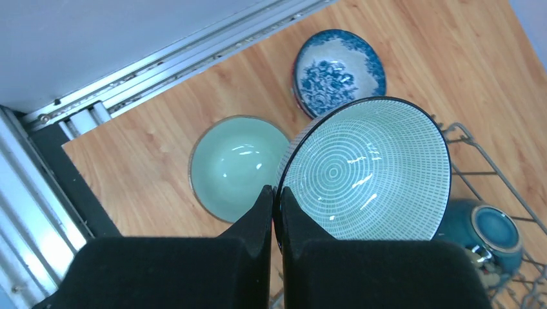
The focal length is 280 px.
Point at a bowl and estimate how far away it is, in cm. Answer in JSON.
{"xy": [238, 151], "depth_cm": 31.8}
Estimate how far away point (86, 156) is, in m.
0.320
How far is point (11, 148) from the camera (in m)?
0.303
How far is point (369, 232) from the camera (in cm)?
18.0
